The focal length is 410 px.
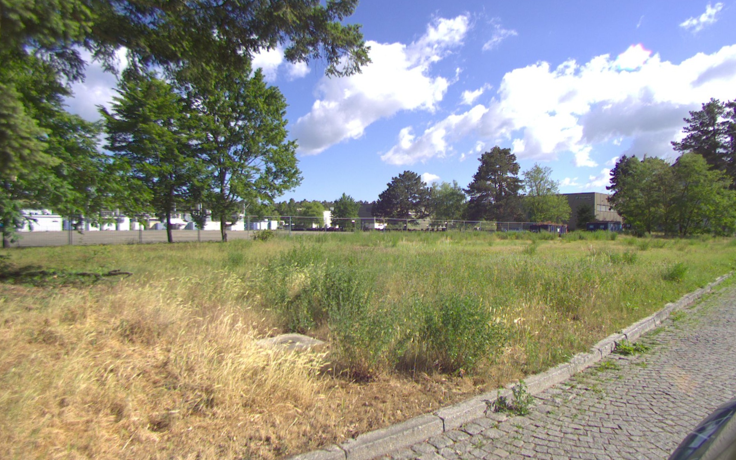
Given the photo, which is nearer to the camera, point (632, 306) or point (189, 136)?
point (632, 306)

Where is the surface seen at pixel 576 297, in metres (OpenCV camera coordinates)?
(3.32, 1.03, 6.56)

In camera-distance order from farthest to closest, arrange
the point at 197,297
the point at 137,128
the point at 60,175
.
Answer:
1. the point at 137,128
2. the point at 60,175
3. the point at 197,297

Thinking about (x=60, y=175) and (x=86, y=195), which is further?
(x=86, y=195)

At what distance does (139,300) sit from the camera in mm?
5762

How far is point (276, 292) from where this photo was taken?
6.69 metres

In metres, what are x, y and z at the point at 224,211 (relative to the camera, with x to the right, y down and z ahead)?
(-8.68, -1.06, 25.09)

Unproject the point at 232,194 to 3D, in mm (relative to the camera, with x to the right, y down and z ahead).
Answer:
(-8327, -2124, 25535)

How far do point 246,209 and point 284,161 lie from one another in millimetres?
4221

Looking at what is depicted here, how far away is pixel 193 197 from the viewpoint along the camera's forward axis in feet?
76.6

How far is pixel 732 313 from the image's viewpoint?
7.33 meters

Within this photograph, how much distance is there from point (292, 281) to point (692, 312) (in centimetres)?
742

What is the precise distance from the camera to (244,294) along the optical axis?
7.19 metres

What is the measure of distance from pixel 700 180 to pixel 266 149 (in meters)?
50.9

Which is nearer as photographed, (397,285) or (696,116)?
(397,285)

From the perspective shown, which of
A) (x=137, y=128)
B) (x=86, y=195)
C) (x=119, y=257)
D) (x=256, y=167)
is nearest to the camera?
(x=86, y=195)

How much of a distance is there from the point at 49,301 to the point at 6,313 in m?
0.78

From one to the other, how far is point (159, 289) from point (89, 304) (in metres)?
1.33

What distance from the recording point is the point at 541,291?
7.40 m

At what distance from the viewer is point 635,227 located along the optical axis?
49.6 meters

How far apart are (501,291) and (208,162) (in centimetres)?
2459

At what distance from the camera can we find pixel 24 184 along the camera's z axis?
6.85 m

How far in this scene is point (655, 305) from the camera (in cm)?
754
